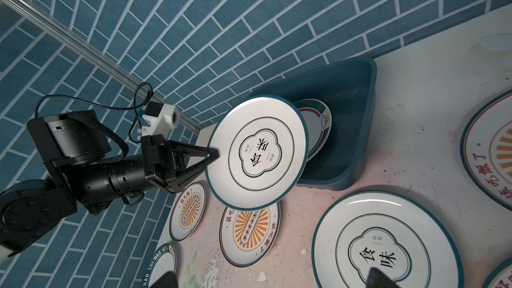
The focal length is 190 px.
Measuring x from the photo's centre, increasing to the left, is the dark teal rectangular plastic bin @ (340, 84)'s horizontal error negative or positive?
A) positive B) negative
B

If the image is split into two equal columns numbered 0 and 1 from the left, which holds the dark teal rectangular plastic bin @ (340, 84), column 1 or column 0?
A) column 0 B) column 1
B

